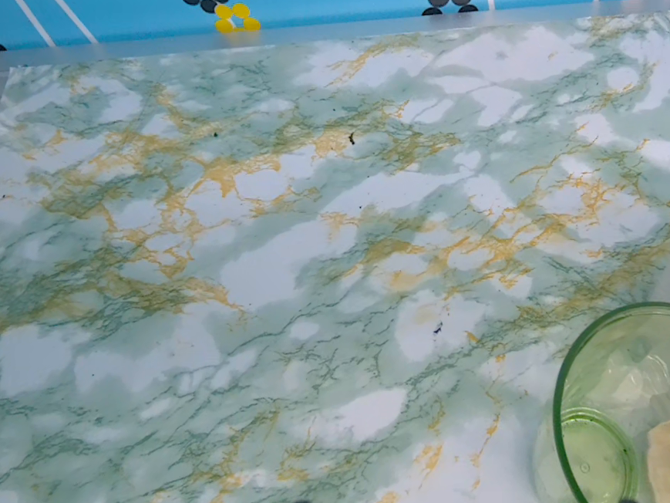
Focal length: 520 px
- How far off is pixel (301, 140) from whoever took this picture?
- 409 mm
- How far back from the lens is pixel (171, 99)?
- 445 mm
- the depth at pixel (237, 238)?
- 381 mm
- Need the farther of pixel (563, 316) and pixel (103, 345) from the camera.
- Pixel (103, 345)
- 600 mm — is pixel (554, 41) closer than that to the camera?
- Yes
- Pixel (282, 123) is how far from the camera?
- 418 mm
